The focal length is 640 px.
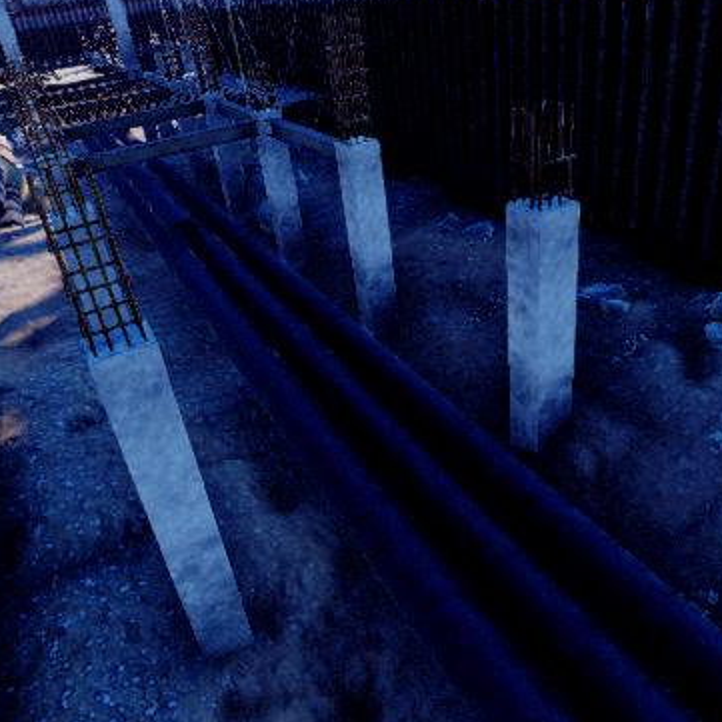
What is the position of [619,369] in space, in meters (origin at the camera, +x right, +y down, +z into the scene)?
(3.91, 0.10, 9.70)

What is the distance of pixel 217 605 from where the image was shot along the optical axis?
752 cm

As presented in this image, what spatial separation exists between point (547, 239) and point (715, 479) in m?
3.63

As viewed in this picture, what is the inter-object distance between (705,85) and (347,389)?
23.6 feet

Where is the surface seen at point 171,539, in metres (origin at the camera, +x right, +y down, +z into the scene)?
(-1.98, 1.84, 6.82)

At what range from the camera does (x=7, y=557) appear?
32.0ft

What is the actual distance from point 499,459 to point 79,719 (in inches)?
223

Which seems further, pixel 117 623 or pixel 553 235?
pixel 117 623

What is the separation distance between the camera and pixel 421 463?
8179 mm

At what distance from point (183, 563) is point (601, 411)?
5961 mm

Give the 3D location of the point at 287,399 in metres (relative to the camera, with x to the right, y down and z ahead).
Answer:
(-1.12, 0.55, 9.78)

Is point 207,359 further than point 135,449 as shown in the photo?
Yes

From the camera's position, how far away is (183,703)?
7.47 m

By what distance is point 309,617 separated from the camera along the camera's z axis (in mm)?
8844

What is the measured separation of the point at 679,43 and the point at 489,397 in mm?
6288

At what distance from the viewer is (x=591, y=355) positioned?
33.2ft

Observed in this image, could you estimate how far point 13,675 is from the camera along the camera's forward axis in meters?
8.06

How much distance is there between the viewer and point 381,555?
23.6 feet

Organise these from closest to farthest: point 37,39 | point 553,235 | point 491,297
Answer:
point 553,235 < point 491,297 < point 37,39

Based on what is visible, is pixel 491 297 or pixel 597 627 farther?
pixel 491 297

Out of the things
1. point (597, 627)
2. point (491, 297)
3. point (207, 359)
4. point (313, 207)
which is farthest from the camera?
point (313, 207)

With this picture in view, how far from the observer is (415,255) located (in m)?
14.9

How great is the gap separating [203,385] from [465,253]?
21.2 feet
